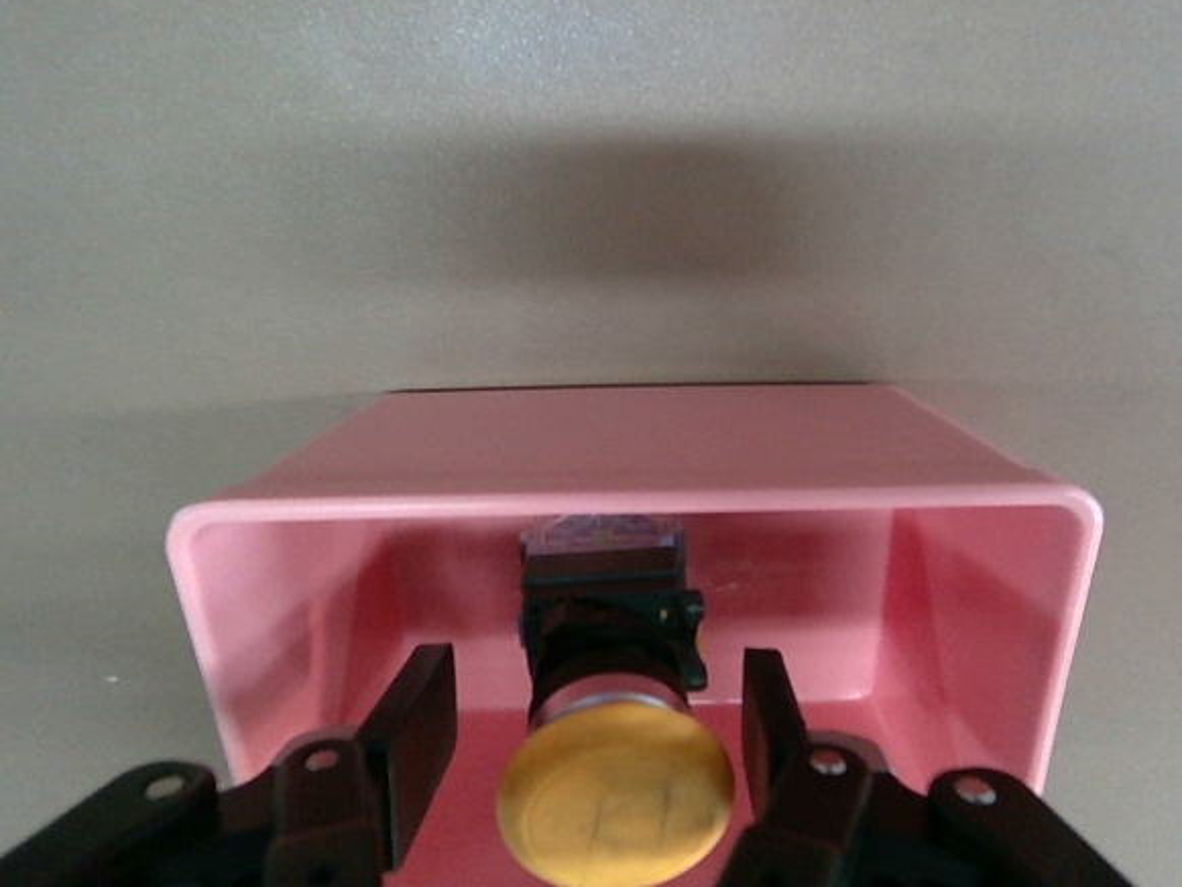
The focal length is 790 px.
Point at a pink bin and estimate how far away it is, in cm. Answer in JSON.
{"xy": [865, 540], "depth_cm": 19.9}
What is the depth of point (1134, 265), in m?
0.18
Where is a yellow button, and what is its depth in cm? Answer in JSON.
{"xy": [617, 794], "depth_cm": 12.1}
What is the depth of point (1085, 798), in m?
0.24
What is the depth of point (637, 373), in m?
0.18
